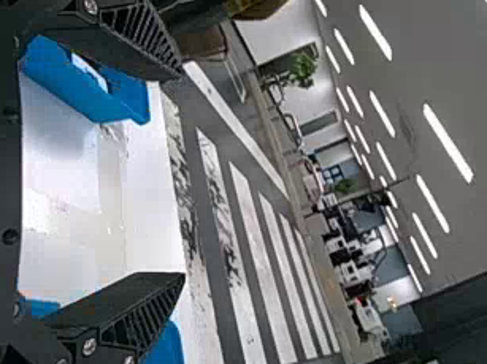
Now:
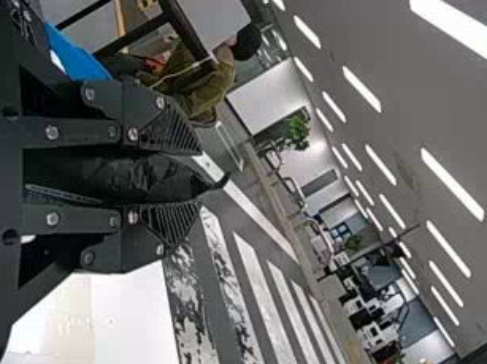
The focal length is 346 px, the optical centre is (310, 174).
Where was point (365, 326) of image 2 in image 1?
[343, 264]
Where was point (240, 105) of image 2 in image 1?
[247, 31]
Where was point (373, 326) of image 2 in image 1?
[350, 265]
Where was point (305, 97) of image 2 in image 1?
[316, 32]
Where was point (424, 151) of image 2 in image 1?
[427, 107]
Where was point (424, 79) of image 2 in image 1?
[440, 33]
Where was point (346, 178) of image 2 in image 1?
[346, 121]
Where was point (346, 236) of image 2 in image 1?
[338, 179]
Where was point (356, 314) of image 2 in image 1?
[336, 252]
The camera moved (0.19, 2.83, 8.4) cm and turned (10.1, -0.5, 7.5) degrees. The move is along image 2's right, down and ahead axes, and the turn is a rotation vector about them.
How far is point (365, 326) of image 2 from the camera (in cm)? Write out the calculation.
Match in image 1: (343, 264)
Lens distortion: small
Without the rotation = (343, 264) rotated by (-10.1, 0.5, -7.5) degrees = (365, 327)
Parallax in y = 327 - 326 = 1 px, too small to triangulate
Estimated depth ≈ 805.7 cm
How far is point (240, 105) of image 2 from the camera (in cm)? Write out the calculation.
Match in image 1: (247, 31)
Lens distortion: small
Without the rotation = (247, 31) rotated by (-10.1, 0.5, -7.5) degrees = (240, 107)
Parallax in y = 107 - 105 = 2 px, too small to triangulate
Estimated depth ≈ 744.9 cm
